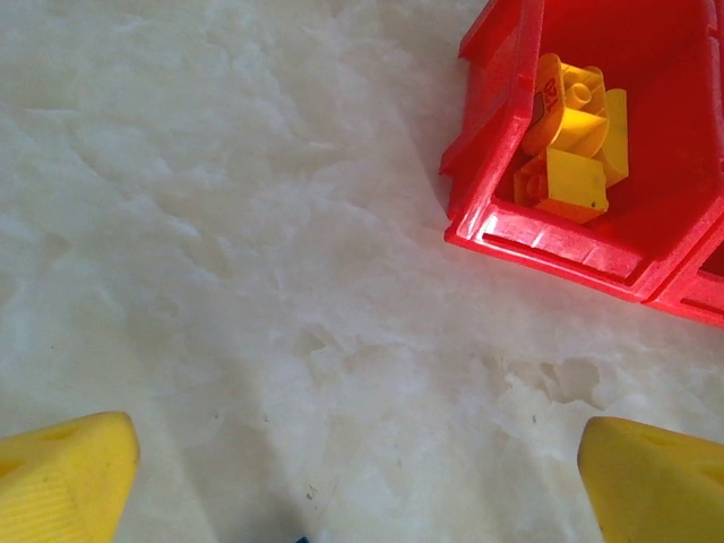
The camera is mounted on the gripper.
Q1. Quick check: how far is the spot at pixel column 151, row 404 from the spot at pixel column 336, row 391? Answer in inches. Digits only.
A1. 3.2

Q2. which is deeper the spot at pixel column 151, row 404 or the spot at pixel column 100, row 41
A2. spot at pixel column 100, row 41

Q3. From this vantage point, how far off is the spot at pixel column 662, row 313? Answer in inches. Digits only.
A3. 11.0

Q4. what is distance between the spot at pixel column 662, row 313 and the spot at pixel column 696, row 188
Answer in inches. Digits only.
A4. 3.8

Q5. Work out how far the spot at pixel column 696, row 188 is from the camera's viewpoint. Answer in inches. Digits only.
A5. 8.5

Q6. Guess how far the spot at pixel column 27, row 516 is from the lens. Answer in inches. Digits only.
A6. 2.5

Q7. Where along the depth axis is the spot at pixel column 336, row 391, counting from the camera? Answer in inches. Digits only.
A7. 8.3

